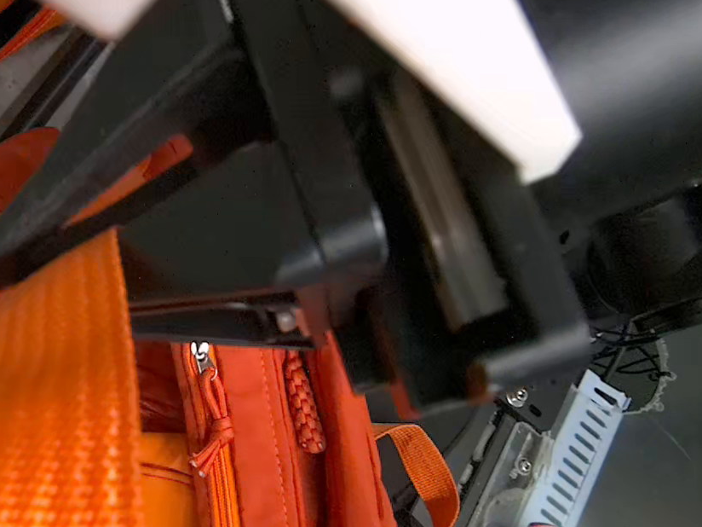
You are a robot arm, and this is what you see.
Of the pair the spot at pixel (x=426, y=515) and the spot at pixel (x=432, y=168), the one farther out is the spot at pixel (x=426, y=515).
A straight line from the spot at pixel (x=432, y=168) to the spot at pixel (x=81, y=195) would be 7 centimeters long.
The distance between the lens and the spot at pixel (x=682, y=108) is 11 centimeters.
Relative to the camera, the spot at pixel (x=538, y=185) sits at a depth of 11 centimeters.
